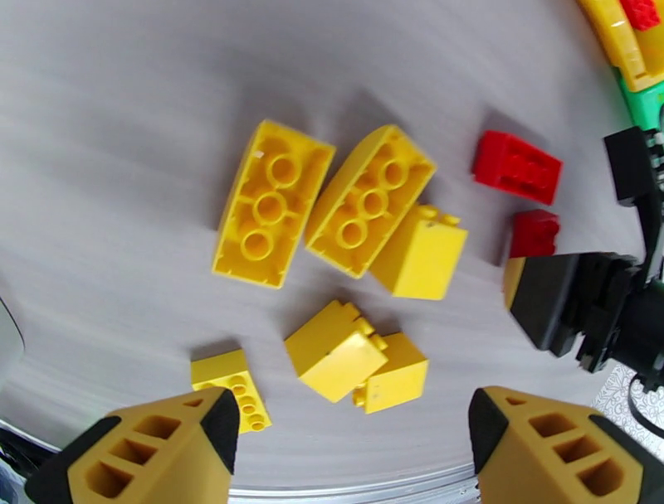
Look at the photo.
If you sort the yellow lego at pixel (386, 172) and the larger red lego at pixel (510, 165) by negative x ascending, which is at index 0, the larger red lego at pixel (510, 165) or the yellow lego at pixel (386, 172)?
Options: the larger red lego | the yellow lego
the larger red lego
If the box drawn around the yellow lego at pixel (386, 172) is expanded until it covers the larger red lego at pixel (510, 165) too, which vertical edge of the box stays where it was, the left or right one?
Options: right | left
left
